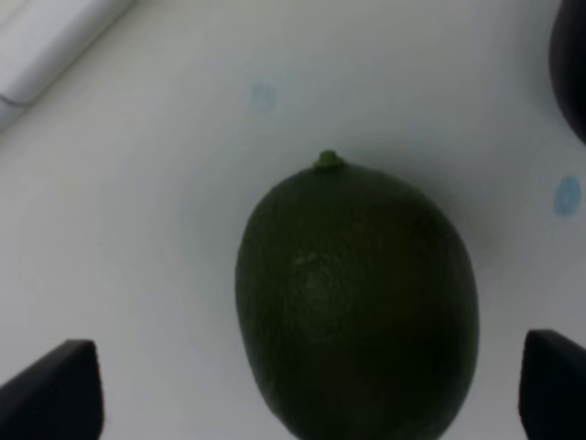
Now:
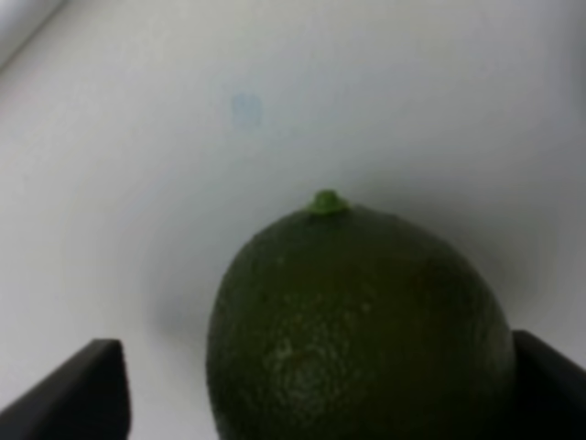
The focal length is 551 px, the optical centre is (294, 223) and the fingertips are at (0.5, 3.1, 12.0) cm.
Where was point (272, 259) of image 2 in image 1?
[288, 200]
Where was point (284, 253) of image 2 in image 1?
[297, 195]
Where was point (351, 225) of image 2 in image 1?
[348, 173]
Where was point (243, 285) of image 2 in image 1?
[266, 220]
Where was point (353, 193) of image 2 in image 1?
[349, 156]
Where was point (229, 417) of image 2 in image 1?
[254, 319]
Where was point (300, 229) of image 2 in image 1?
[309, 178]
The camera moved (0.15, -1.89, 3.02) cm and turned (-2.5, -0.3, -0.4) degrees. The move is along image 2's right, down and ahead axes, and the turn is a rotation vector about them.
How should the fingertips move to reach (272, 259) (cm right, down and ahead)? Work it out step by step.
Same point in image 1: (288, 200)
Lens distortion: small
Without the rotation = (288, 200) rotated by (2.5, 0.3, 0.4) degrees = (291, 176)
Parallax in y = 176 - 259 = -83 px
Pixels from centre = 176 - 223 = -47 px
Depth = (focal length * move down - pixels from centre * move ahead) / parallax = (551 * (-1.89) - (-47) * 3.02) / (-83) = (-1041.39 - (-141.94)) / (-83) = -899.45 / (-83) = 10.8 cm
Right of the camera = (x - centre x) * depth / focal length = (272 - 294) * 10.8 / 551 = -0.4 cm
Down from the camera = (y - centre y) * depth / focal length = (259 - 223) * 10.8 / 551 = 0.7 cm
From the fingertips = (right, down, depth) - fingertips = (-0.4, 0.7, 10.8) - (0.5, 3.1, 12.0) = (-0.9, -2.4, -1.2) cm
If I closed now, would that point be between the fingertips? no
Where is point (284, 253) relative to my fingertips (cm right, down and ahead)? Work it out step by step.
Same point in image 1: (297, 195)
Lens distortion: small
Without the rotation = (297, 195) rotated by (2.5, 0.3, 0.4) degrees = (300, 171)
Parallax in y = 171 - 253 = -82 px
Pixels from centre = 171 - 223 = -52 px
Depth = (focal length * move down - pixels from centre * move ahead) / parallax = (551 * (-1.89) - (-52) * 3.02) / (-82) = (-1041.39 - (-157.04)) / (-82) = -884.35 / (-82) = 10.8 cm
Right of the camera = (x - centre x) * depth / focal length = (284 - 294) * 10.8 / 551 = -0.2 cm
Down from the camera = (y - centre y) * depth / focal length = (253 - 223) * 10.8 / 551 = 0.6 cm
From the fingertips = (right, down, depth) - fingertips = (-0.2, 0.6, 10.8) - (0.5, 3.1, 12.0) = (-0.7, -2.5, -1.2) cm
If I closed now, would that point be between the fingertips? no
